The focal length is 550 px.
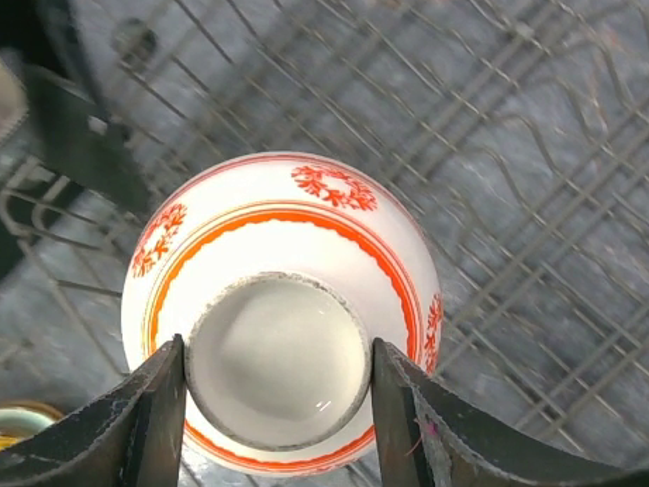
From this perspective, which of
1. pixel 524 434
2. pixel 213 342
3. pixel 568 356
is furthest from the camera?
pixel 568 356

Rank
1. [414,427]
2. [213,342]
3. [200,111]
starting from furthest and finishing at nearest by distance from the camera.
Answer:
[200,111] → [213,342] → [414,427]

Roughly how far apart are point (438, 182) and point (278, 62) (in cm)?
16.3

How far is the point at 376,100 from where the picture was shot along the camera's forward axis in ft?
1.36

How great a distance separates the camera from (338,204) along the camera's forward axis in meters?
0.16

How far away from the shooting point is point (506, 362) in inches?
13.66

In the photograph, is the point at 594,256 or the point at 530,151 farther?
the point at 530,151

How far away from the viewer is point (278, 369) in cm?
14.1

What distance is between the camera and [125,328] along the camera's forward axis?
0.16 meters

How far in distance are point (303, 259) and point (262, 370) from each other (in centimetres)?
3.1

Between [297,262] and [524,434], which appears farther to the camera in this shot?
[297,262]

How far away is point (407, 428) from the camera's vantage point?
11.1 centimetres

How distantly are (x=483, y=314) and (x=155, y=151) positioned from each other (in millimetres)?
290

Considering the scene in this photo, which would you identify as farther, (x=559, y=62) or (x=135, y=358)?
(x=559, y=62)

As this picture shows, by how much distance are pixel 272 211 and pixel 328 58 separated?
1.018 ft

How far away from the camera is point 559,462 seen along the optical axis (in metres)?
0.07

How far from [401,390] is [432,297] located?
5.9 centimetres

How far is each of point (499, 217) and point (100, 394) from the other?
0.32 m

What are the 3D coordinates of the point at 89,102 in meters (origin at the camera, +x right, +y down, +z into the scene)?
(-0.101, -0.061, 0.233)

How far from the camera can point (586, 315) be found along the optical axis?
0.34m

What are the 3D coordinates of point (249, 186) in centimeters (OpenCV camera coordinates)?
(-2.2, -1.6, 15.9)

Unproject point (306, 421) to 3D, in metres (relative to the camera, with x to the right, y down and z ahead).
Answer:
(-0.005, 0.047, 0.141)

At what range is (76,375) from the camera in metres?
0.43
